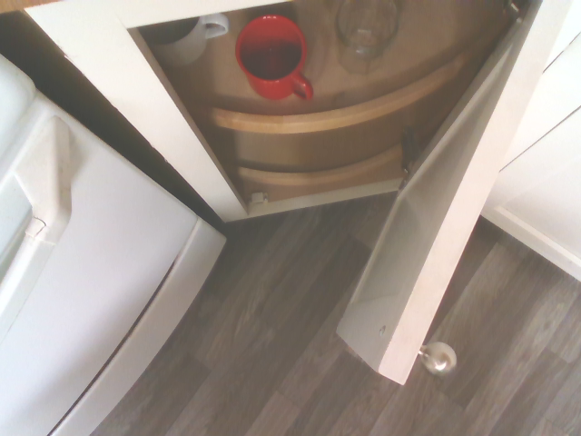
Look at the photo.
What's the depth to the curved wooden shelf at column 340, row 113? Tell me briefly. Close to 0.720 m.
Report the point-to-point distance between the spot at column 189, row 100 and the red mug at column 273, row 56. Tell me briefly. Just about 0.133 m.
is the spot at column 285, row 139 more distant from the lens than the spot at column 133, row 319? Yep
